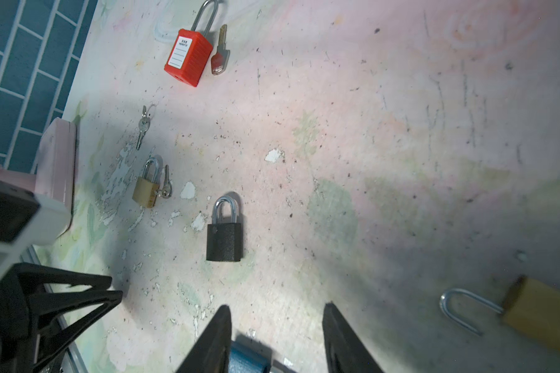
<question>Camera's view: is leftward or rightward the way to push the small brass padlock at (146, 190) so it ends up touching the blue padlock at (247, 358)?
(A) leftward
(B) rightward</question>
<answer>(B)</answer>
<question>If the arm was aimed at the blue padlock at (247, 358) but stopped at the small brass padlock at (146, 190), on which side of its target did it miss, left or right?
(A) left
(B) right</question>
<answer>(A)</answer>
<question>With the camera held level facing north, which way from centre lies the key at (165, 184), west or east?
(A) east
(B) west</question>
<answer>(B)</answer>
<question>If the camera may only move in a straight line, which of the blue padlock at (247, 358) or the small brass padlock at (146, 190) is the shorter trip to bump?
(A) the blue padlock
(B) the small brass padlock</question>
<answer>(A)</answer>
